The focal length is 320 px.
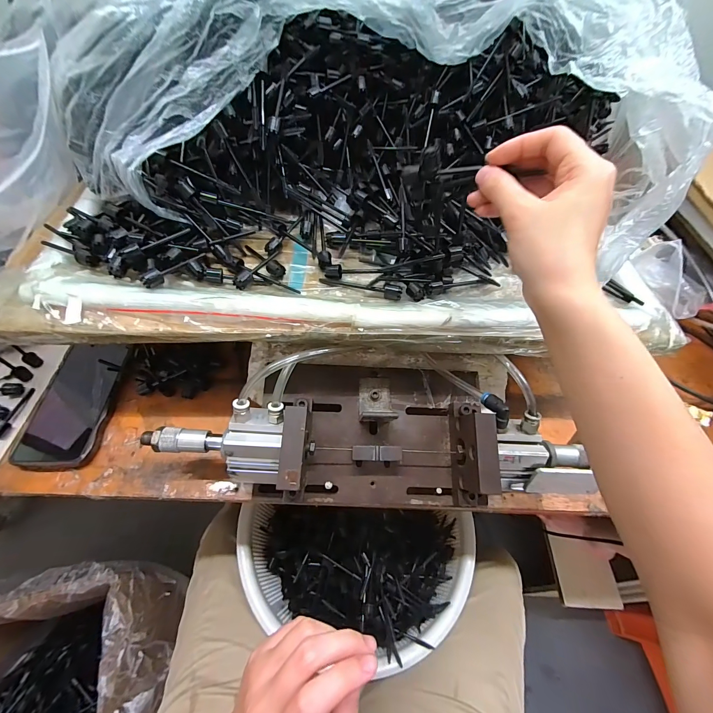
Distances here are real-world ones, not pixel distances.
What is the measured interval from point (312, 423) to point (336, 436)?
0.029 m

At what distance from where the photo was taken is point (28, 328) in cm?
28.3

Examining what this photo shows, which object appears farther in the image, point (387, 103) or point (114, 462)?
point (387, 103)

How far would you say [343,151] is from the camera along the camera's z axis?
0.398 m

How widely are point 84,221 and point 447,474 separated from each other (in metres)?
0.452

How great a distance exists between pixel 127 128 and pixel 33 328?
19.7 centimetres

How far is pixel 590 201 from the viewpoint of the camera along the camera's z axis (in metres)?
0.194

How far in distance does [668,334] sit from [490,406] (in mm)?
205

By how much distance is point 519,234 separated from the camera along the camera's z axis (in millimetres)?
212

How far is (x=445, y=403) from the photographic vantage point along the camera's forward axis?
37.0 centimetres

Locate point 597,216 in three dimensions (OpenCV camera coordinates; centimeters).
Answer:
(14.7, -8.5, 19.6)

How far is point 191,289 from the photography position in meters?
0.307

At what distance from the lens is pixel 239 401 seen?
29.2 cm

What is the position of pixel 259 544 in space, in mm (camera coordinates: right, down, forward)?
(-155, 300, 515)

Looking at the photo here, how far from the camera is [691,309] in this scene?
502 millimetres

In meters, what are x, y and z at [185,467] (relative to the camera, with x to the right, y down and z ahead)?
(-0.189, 0.123, 0.356)

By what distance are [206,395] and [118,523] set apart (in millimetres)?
1027

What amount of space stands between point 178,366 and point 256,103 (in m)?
0.308

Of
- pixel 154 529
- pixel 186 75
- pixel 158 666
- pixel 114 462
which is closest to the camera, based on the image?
pixel 186 75

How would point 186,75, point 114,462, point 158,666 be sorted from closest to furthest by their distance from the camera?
1. point 186,75
2. point 114,462
3. point 158,666

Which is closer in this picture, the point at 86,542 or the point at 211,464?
the point at 211,464

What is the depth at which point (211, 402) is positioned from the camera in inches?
15.99

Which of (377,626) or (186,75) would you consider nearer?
(186,75)
